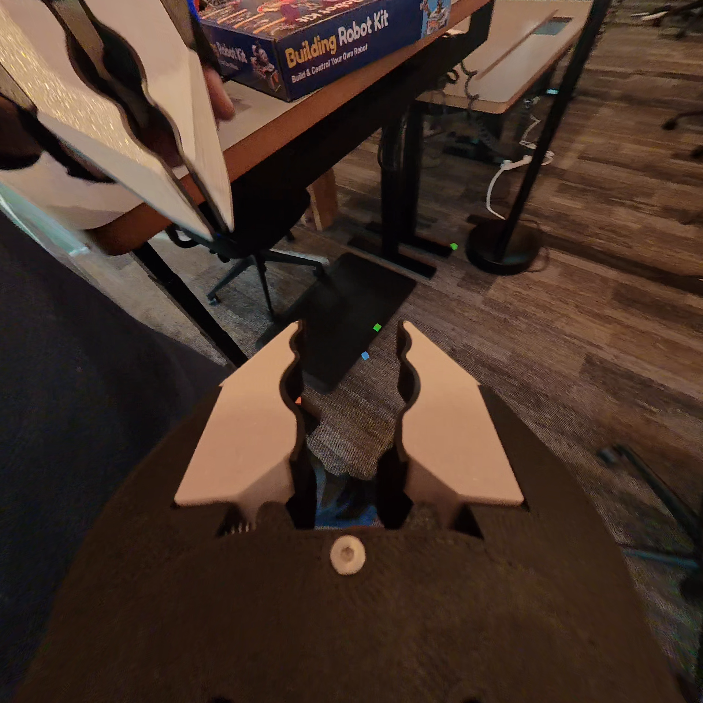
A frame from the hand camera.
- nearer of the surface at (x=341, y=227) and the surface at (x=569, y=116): The surface at (x=341, y=227)
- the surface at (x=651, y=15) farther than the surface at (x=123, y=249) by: 2902 mm
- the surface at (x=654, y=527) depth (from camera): 968 mm
